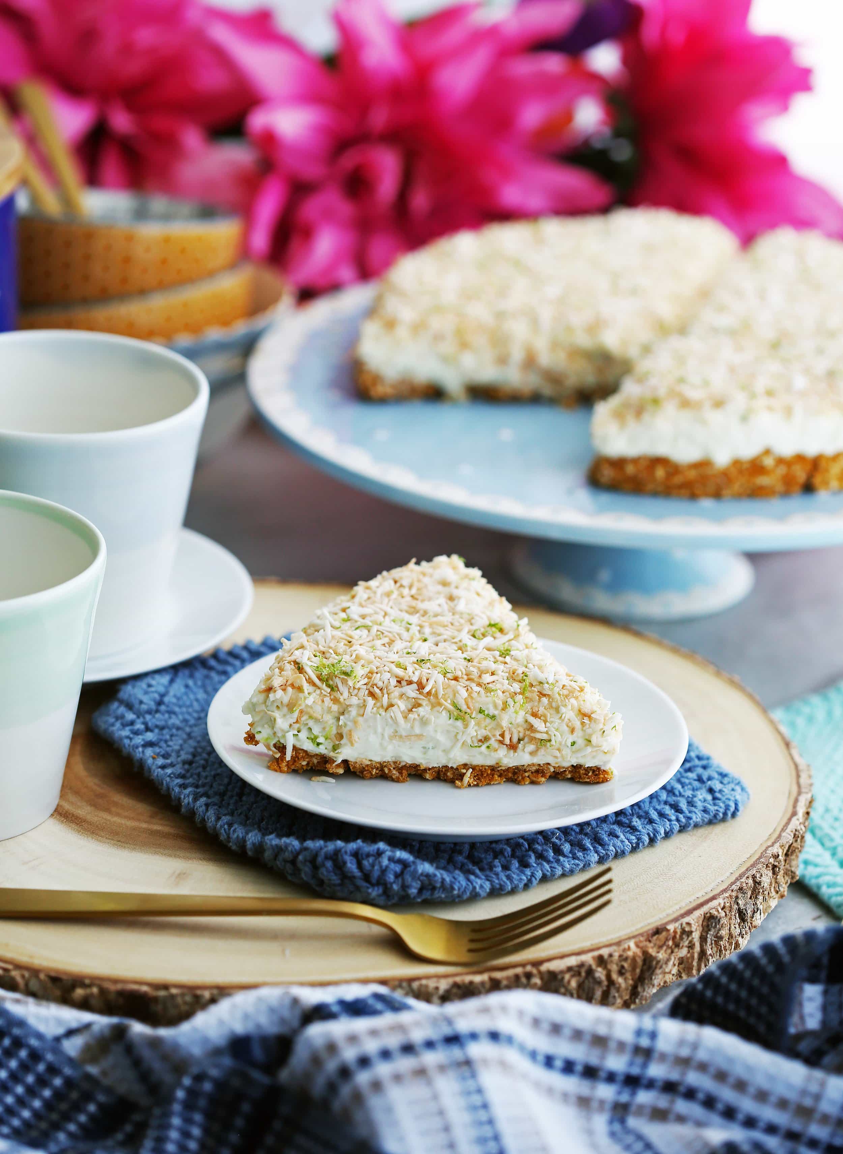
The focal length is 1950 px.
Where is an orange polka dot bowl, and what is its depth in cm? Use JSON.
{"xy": [186, 316], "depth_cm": 89.5}
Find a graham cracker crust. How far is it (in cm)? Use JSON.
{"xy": [427, 771], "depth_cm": 60.5}
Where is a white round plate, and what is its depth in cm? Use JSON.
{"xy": [485, 803], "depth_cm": 59.5}
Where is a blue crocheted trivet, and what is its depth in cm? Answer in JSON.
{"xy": [361, 850], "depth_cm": 57.8}
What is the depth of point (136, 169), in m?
1.08
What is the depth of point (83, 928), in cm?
57.2
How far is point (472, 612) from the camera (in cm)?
63.2
